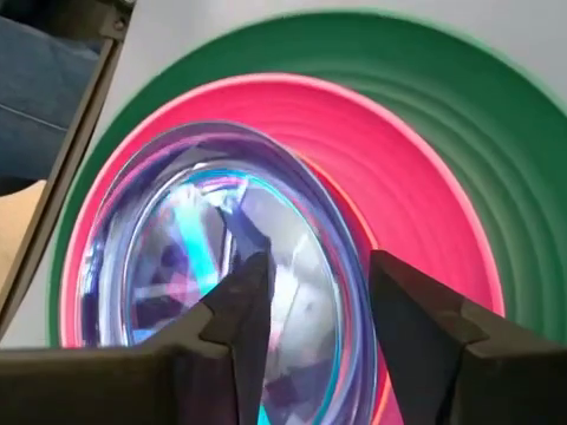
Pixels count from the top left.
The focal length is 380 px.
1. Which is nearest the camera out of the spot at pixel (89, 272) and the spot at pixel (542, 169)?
The nearer one is the spot at pixel (542, 169).
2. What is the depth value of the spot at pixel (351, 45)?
17.5 cm, roughly.
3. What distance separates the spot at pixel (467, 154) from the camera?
Roughly 16.7 cm.
